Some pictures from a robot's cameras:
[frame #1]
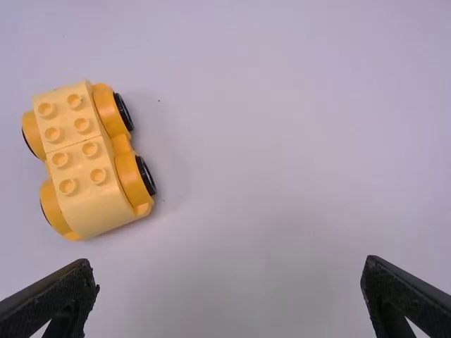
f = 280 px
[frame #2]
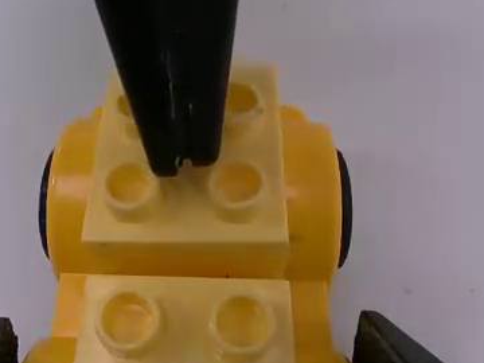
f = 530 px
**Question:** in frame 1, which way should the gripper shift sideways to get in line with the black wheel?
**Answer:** left

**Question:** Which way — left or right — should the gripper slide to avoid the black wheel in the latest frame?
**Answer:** left

